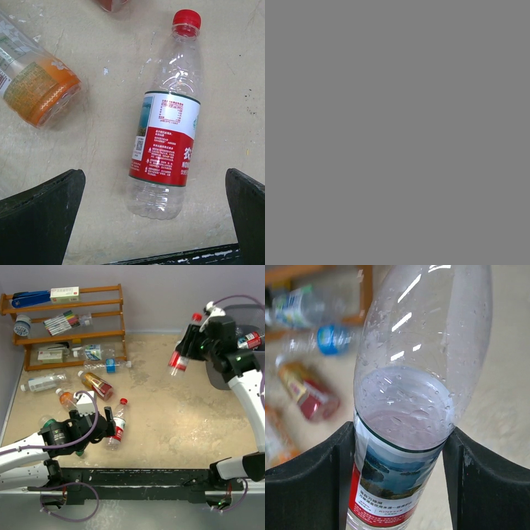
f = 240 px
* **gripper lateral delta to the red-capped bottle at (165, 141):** Right by 0.8 centimeters.
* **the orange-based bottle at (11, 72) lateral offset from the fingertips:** Left by 12.3 centimeters.
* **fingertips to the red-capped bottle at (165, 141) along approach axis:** 6.9 centimeters.
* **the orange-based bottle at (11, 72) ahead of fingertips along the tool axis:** 9.1 centimeters.
